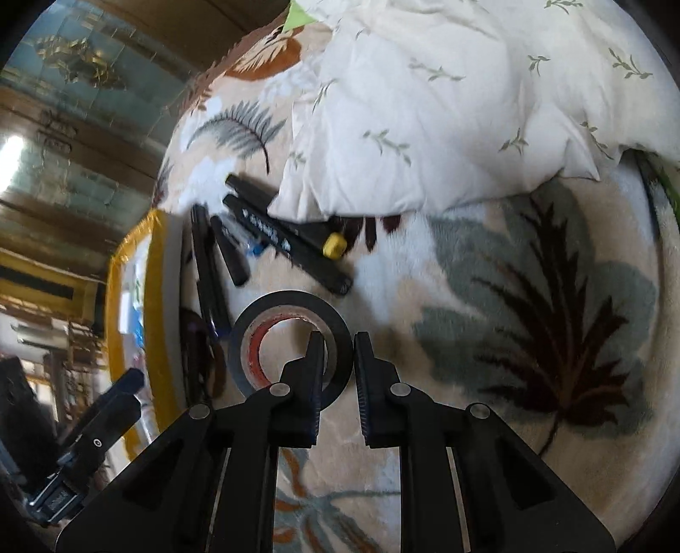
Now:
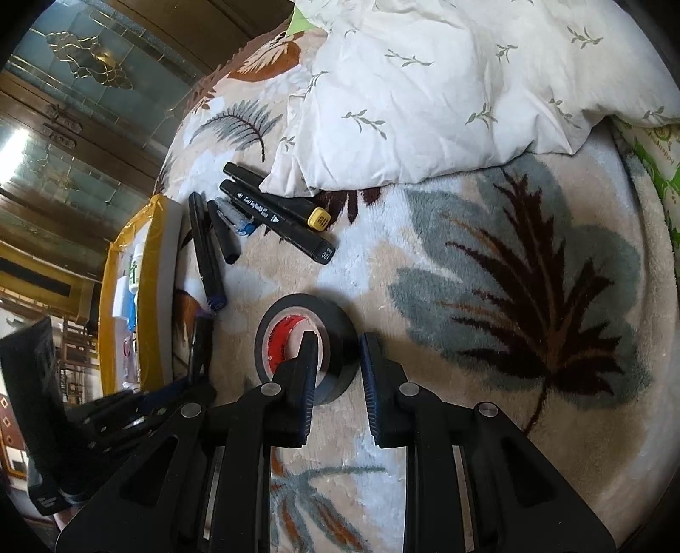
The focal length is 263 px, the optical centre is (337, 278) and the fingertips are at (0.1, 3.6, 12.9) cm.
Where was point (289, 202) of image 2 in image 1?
[301, 227]
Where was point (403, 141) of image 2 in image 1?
[429, 167]
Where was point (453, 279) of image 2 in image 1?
[477, 317]
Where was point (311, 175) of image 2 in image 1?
[325, 199]
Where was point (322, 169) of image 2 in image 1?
[338, 194]
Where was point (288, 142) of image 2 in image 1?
[297, 159]
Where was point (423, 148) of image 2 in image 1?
[450, 177]
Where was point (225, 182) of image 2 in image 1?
[228, 197]
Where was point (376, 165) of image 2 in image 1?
[399, 193]
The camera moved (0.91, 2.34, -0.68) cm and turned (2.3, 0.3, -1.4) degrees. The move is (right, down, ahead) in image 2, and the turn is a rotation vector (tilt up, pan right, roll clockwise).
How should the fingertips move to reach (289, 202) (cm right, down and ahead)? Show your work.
Match in image 1: (301, 227)
Lens distortion: small
Without the rotation = (301, 227) rotated by (-2.3, -0.3, 1.4) degrees = (301, 237)
Disparity in y = 237 - 202 = 35 px
Pixels from centre = 237 - 278 = -41 px
Depth = (focal length * move down - pixels from centre * move ahead) / disparity = (263 * 2.34 - (-41) * (-0.68)) / 35 = (615.42 - 27.88) / 35 = 587.54 / 35 = 16.8 cm
Right of the camera ~ -3.2 cm
Down from the camera ~ -5.0 cm
From the fingertips = (right, down, depth) - fingertips = (-3.2, -5.0, 16.8) - (0.1, 3.6, 12.9) = (-3.3, -8.6, 3.9) cm
Between the fingers? no
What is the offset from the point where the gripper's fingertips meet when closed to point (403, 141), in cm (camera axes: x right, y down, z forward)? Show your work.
Match in image 1: (429, 167)
Lens distortion: too large to triangulate
Estimated depth ~ 11.4 cm
Right of the camera ~ 3.2 cm
Down from the camera ~ -6.8 cm
From the fingertips = (right, down, depth) - fingertips = (3.2, -6.8, 11.4) - (0.1, 3.6, 12.9) = (3.1, -10.4, -1.5) cm
Between the fingers? no
